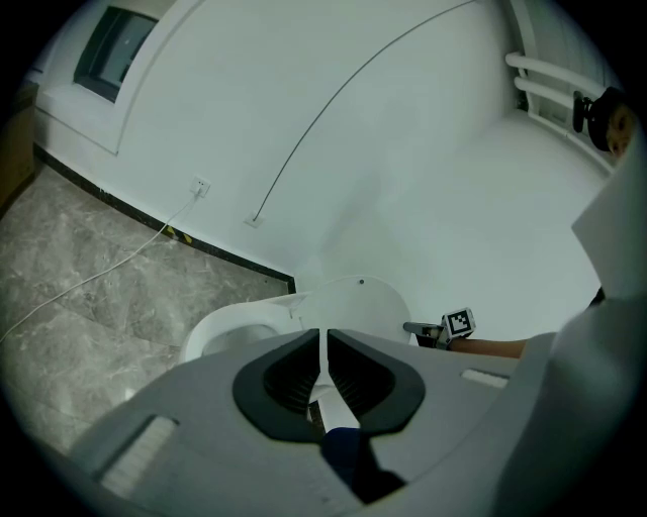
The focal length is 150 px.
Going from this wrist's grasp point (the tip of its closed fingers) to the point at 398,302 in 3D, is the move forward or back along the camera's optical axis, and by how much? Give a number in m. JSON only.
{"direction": "forward", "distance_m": 0.328}

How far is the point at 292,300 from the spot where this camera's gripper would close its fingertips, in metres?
0.556

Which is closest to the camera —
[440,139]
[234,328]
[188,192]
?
[234,328]

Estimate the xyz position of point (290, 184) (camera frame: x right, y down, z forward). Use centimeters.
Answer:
(-17.9, -38.6, 75.1)

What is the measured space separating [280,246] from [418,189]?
1010 mm

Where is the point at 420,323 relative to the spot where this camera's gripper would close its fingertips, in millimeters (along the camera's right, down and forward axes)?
(265, 138, 264)

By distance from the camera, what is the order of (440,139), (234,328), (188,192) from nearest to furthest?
1. (234,328)
2. (188,192)
3. (440,139)

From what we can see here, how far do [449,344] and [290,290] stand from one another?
47.61 inches

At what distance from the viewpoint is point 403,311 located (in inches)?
16.70

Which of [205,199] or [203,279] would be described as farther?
[203,279]

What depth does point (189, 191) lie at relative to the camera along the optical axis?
598mm

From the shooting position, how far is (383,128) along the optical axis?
2.021 feet

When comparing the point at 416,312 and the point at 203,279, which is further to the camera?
the point at 203,279

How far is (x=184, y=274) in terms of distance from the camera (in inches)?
27.31

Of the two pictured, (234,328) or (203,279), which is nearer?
(234,328)

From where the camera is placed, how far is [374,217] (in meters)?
1.006

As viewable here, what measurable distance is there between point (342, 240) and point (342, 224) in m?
0.128

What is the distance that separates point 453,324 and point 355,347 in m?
0.390

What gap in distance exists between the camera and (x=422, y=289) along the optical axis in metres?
0.681

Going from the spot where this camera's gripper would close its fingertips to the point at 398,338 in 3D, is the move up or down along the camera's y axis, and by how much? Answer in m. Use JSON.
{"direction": "down", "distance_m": 0.192}

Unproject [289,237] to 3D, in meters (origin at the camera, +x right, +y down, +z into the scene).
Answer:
(-0.239, -0.132, 1.024)

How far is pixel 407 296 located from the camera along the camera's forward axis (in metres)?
0.718

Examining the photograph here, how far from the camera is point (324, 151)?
66.4cm

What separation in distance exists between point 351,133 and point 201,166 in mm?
734

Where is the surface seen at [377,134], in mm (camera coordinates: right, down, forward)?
(273, -631, 638)

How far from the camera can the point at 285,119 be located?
512mm
